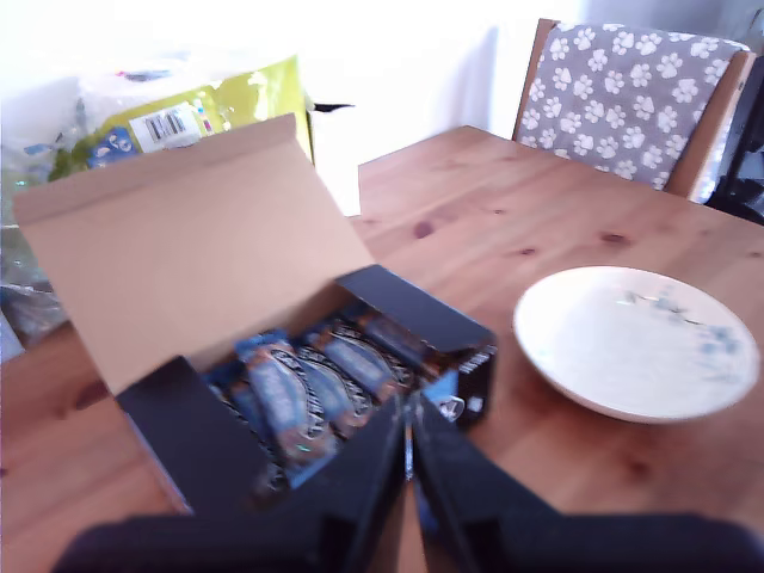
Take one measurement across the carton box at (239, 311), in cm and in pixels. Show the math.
Physical span ≈ 22.4 cm
Endpoints: (107, 384), (363, 245)
Span in pixels = √((363 - 107)² + (384 - 245)²) = 291 px
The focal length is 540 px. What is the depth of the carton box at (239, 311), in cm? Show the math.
Depth = focal length · physical span / span in pixels = 540 · 22.4 / 291 = 41.6 cm
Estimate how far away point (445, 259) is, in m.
0.591
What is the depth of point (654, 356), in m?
0.468
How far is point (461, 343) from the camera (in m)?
0.365
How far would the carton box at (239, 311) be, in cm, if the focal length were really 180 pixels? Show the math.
Depth = focal length · physical span / span in pixels = 180 · 22.4 / 291 = 13.9 cm
